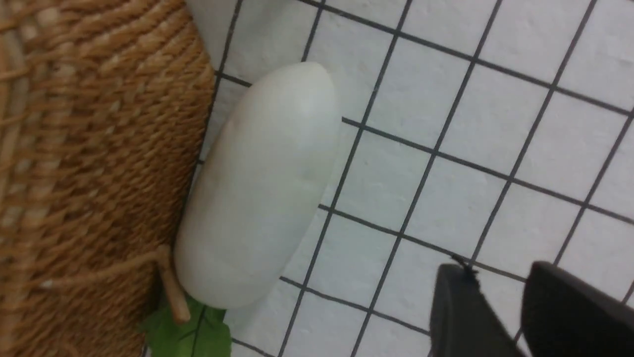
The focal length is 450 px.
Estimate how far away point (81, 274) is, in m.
0.17
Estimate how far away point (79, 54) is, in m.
0.13
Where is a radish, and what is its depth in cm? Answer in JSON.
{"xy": [262, 188], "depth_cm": 19.4}
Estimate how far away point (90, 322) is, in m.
0.19
